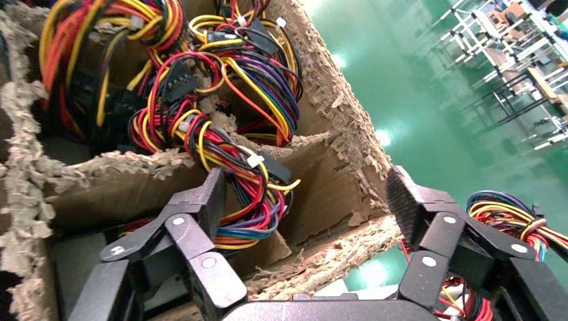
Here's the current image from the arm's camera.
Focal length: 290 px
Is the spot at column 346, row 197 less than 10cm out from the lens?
No.
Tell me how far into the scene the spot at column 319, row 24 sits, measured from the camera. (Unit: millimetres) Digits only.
2254
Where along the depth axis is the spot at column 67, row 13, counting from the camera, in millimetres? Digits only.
126
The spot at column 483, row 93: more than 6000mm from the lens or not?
No.
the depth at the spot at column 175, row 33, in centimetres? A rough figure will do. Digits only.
16
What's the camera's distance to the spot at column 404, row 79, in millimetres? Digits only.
2560
